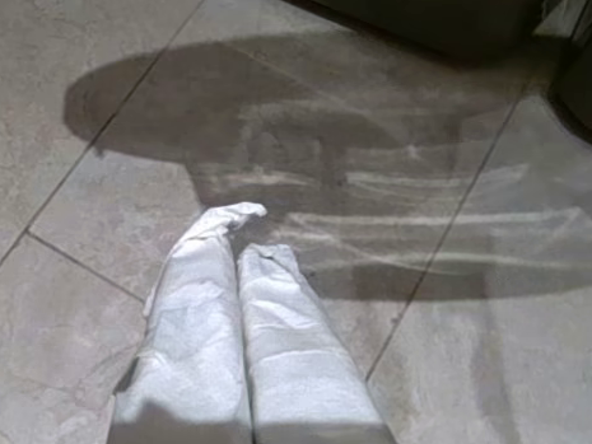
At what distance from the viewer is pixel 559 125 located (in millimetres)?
907

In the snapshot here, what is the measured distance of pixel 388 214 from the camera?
0.826m

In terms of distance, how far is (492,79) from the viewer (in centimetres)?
91.8

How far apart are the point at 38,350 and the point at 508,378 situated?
41.9 centimetres

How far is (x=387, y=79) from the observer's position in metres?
0.897

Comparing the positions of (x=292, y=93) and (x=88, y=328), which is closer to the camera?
(x=88, y=328)

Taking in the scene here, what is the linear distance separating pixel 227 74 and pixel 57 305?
30.2 centimetres

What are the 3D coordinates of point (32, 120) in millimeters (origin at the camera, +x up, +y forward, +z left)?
(102, 805, 262)

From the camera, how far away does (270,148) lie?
838 mm

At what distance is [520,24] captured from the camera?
2.862 ft

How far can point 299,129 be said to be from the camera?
85.3 cm

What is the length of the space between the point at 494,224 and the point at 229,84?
294mm

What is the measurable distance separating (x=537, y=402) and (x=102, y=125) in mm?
481

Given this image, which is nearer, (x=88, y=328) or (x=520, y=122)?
(x=88, y=328)

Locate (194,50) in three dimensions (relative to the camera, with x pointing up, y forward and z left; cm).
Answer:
(17.7, 87.5, 10.9)

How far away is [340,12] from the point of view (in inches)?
35.61

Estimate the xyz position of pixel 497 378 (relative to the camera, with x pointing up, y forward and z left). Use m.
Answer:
(-0.141, 0.770, -0.175)

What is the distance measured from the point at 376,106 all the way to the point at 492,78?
5.09 inches

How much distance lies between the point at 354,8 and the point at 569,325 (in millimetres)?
377

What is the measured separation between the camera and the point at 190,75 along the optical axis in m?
0.860
